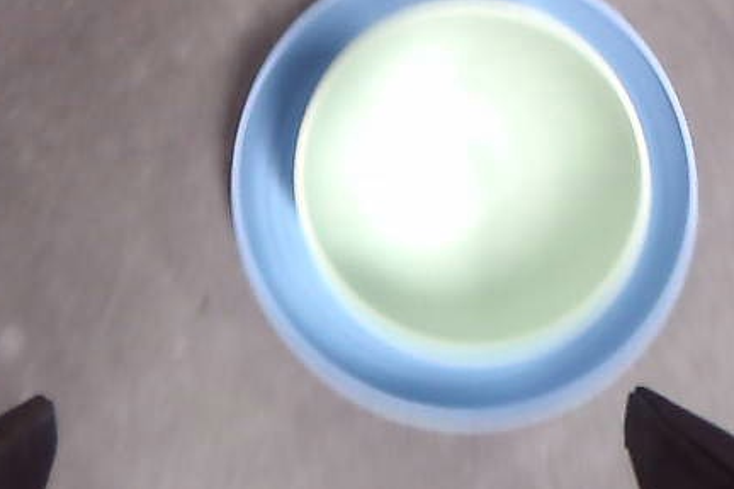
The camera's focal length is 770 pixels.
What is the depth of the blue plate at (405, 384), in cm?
33.5
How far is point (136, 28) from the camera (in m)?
0.34
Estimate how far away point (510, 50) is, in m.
0.33
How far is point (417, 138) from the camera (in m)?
0.35
